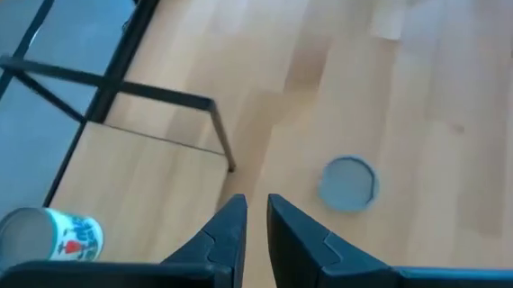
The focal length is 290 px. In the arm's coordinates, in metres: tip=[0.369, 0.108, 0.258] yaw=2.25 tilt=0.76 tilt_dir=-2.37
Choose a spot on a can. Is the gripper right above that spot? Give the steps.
Can: at (40, 233)
Spot straight below the gripper: (257, 258)
Error right in the image ≈ -0.195 m
Error up in the image ≈ 0.015 m
Image right, in the arm's axes = (cos(yaw), sin(yaw)) = (cos(2.25), sin(2.25)) = (-0.628, 0.778)
Image up, in the arm's axes = (-sin(yaw), cos(yaw)) = (-0.778, -0.628)
Move = error right × image right + error up × image up = -0.195 × (-0.628, 0.778) + 0.015 × (-0.778, -0.628) = (0.111, -0.161) m
Target = tip + move = (0.369, 0.108) + (0.111, -0.161) = (0.480, -0.053) m
Distance to move = √(0.111² + (-0.161)²) = 0.196 m
Lined up (within 0.02 m)? 0.196 ≥ 0.02, so no
